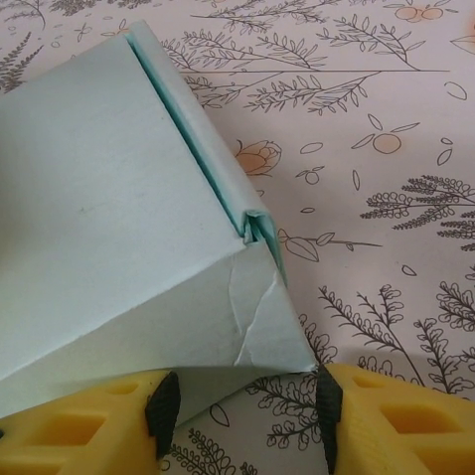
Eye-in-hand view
- Check whether the paper box @ column 102, row 232 lies right of the TCP. Write 1 for yes and 0 for no.
- 0
- How far forward is the paper box @ column 102, row 232, measured from the fingertips along where the gripper points? (Unit: cm) Round it. Answer in a sentence.
- The along-axis distance from the fingertips to the paper box @ column 102, row 232 works out to 1 cm.
